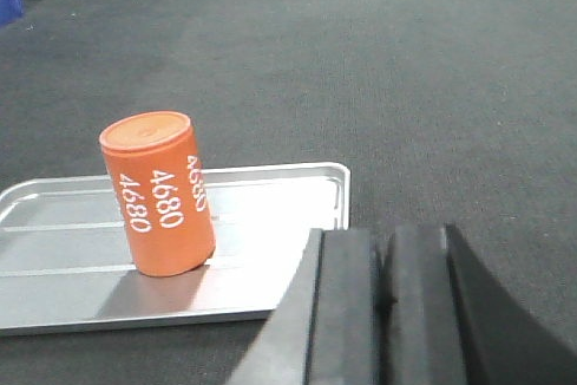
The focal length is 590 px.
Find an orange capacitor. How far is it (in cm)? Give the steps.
Location: (149, 149)
Endpoints: (140, 114), (185, 270)
Size in the image = √((185 - 140)² + (270 - 114)²) = 162 px
True size ≈ 9.1 cm
Depth = focal length × true size / size in the image = 590 × 9.1 / 162 = 33.1 cm
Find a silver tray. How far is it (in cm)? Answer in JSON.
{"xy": [67, 274], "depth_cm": 33.5}
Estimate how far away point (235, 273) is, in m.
0.329
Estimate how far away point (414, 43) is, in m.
0.696
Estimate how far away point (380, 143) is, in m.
0.469
